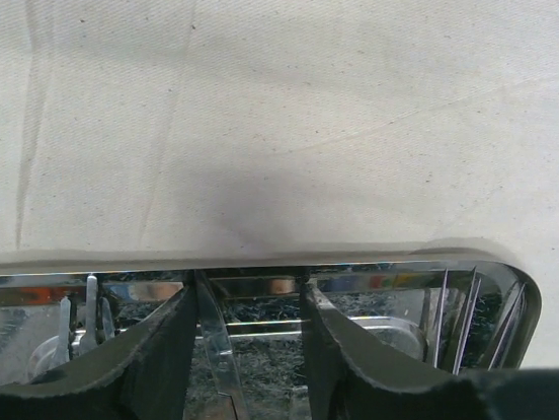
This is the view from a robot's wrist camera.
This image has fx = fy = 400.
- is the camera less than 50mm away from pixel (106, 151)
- Nope
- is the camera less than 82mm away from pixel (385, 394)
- Yep
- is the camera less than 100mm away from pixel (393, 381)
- Yep
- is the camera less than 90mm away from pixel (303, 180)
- Nope
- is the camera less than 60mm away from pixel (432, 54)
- Nope
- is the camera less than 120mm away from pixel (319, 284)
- Nope
